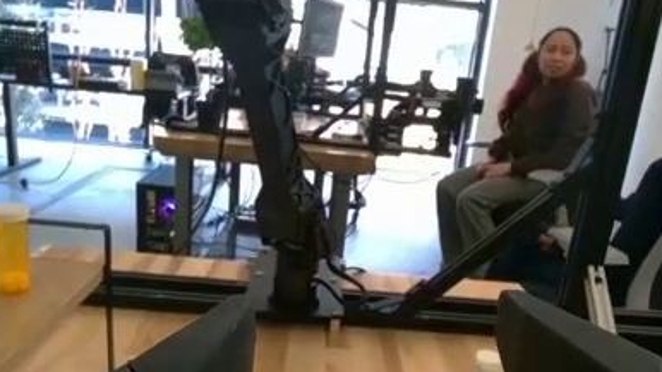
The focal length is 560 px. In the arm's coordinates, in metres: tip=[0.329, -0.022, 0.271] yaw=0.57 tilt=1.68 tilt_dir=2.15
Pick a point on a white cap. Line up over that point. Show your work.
White cap: pixel (7, 213)
Where the gripper would land: below the image
Error right in the image ≈ -0.226 m
Error up in the image ≈ 0.270 m
Image right, in the arm's axes = (cos(yaw), sin(yaw)) = (cos(0.57), sin(0.57)) = (0.842, 0.540)
Image up, in the arm's axes = (-sin(yaw), cos(yaw)) = (-0.540, 0.842)
Move = error right · image right + error up · image up = -0.226 · (0.842, 0.540) + 0.270 · (-0.540, 0.842) = (-0.336, 0.105) m
Target = tip + move = (0.329, -0.022) + (-0.336, 0.105) = (-0.007, 0.083) m
Distance to move = √((-0.336)² + 0.105²) = 0.352 m
Lined up before moving (within 0.02 m)? 0.352 ≥ 0.02, so no
